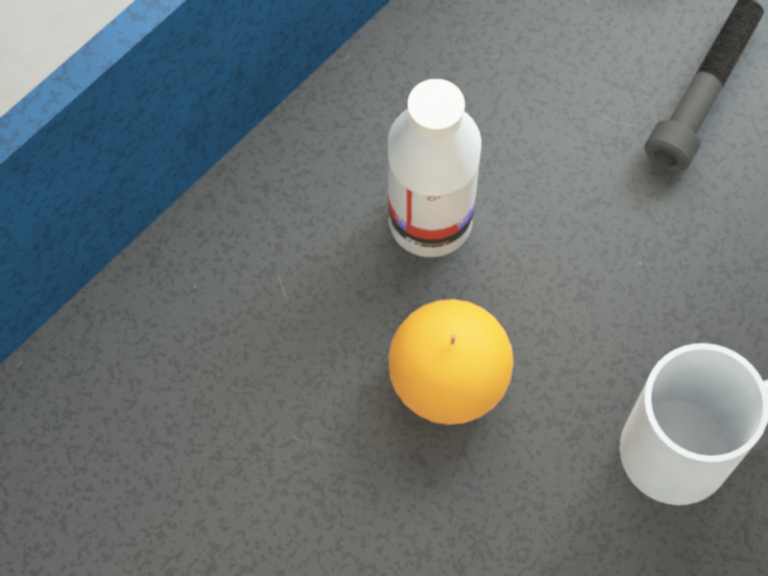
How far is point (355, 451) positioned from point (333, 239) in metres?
0.138

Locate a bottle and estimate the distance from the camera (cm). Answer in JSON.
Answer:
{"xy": [433, 171], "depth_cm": 80.4}

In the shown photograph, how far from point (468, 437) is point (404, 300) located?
95 mm

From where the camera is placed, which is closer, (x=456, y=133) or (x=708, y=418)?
(x=456, y=133)

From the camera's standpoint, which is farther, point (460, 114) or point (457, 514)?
point (457, 514)

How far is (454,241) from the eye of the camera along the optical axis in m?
0.892

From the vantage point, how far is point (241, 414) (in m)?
0.867

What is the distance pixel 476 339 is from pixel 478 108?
0.637 feet

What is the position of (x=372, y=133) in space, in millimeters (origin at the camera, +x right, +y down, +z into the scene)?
(-7, -99, 937)

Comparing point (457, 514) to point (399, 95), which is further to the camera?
point (399, 95)

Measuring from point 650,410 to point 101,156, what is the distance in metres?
0.330

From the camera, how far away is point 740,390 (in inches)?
31.49

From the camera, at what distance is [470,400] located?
2.677 ft

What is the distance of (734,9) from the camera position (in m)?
0.949

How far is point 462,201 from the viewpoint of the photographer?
33.20 inches

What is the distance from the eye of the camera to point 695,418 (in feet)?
2.820

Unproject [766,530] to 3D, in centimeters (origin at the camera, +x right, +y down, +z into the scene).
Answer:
(22.1, 14.0, 83.8)

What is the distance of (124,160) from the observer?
2.727ft
